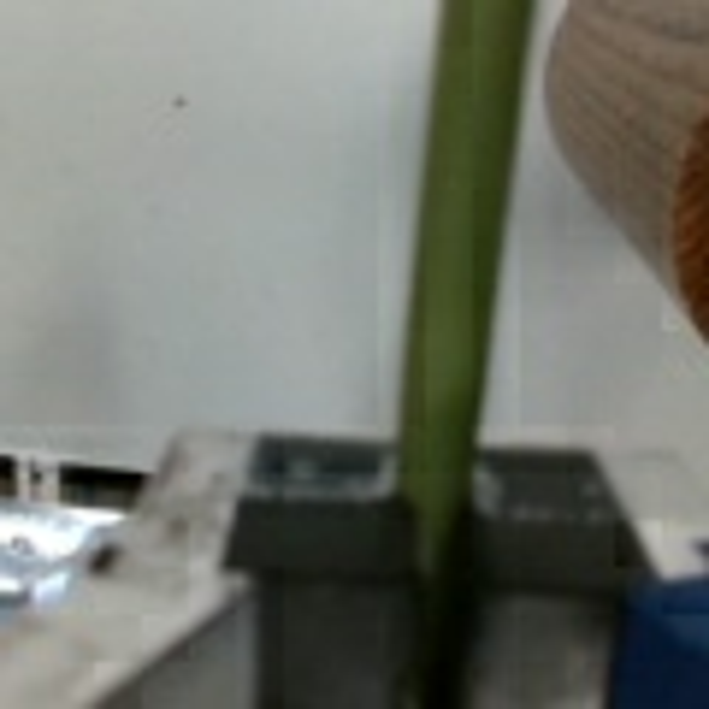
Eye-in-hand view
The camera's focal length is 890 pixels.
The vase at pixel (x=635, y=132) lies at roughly 18.6 cm from the camera.
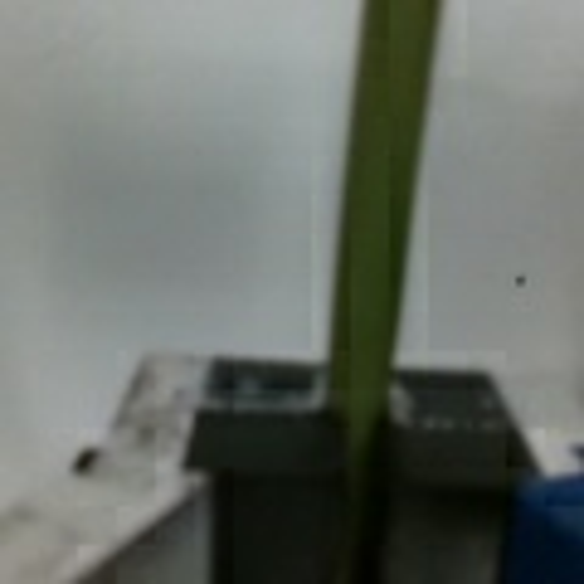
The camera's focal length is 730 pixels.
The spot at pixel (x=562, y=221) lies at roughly 25.5 cm from the camera.
